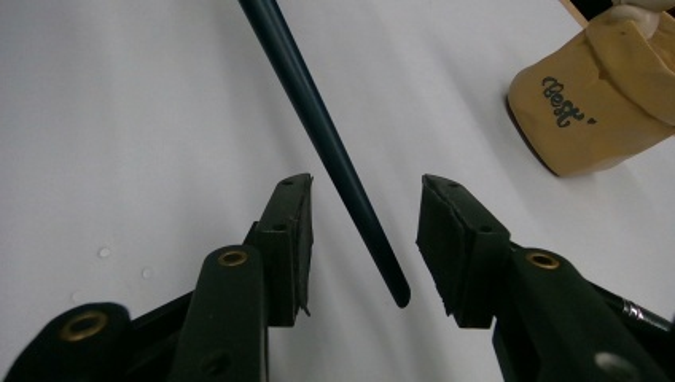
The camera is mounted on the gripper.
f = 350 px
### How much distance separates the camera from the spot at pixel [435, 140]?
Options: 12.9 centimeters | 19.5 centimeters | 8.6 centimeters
19.5 centimeters

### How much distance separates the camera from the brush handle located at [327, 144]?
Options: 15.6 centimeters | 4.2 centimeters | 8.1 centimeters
8.1 centimeters

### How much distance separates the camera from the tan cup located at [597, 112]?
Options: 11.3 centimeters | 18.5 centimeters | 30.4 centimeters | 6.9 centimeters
18.5 centimeters

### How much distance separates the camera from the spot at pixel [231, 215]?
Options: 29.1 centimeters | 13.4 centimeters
13.4 centimeters

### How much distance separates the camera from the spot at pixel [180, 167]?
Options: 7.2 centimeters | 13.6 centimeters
13.6 centimeters

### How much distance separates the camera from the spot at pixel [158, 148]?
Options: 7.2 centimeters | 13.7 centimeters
13.7 centimeters

